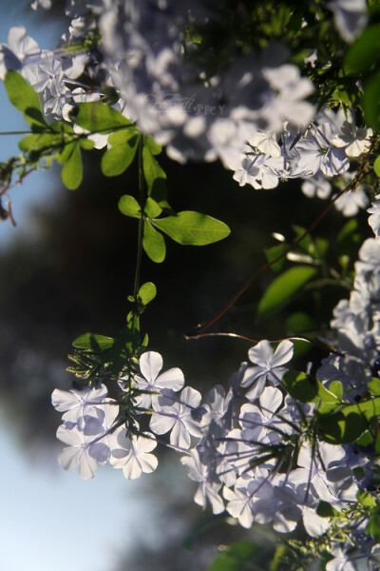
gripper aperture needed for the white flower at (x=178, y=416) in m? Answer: Approx. 0.026 m.
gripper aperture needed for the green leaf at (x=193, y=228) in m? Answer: Approx. 0.013 m.
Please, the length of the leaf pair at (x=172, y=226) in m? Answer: Approx. 0.045 m.
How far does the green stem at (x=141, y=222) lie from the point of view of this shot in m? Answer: Approx. 0.335 m.
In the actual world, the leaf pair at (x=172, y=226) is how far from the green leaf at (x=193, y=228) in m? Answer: Approx. 0.010 m.
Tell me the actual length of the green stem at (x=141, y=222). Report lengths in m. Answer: Approx. 0.068 m.
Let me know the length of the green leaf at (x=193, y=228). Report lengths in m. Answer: Approx. 0.032 m.
